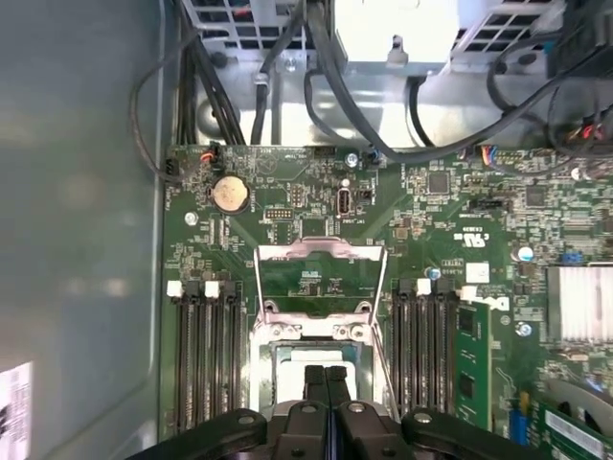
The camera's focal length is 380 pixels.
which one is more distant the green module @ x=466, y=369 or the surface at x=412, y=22 The green module @ x=466, y=369, I'd say.
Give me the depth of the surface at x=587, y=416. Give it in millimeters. Its depth is about 169 millimeters.
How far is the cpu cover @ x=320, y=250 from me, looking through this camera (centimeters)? The camera is 21.8 centimeters from the cpu cover @ x=320, y=250.
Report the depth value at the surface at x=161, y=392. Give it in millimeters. It's 217 millimeters away.
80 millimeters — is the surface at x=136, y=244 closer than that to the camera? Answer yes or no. no
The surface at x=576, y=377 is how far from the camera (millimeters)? Close to 218 millimeters.
